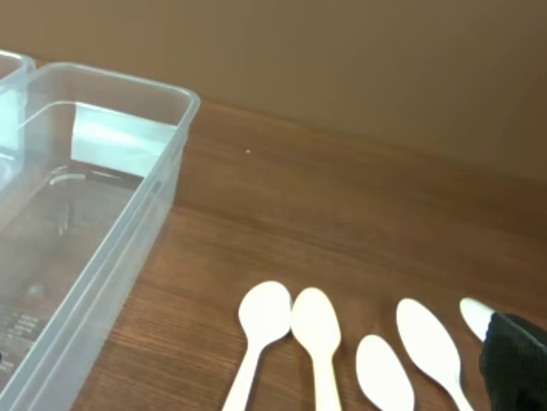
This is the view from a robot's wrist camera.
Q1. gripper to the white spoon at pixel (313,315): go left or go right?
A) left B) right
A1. B

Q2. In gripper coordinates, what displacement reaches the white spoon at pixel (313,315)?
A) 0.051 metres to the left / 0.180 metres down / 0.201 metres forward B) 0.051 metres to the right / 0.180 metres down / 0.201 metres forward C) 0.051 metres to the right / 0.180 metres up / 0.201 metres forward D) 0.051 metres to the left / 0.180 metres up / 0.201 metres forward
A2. B

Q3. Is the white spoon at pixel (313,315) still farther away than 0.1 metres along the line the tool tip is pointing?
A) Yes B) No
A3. A

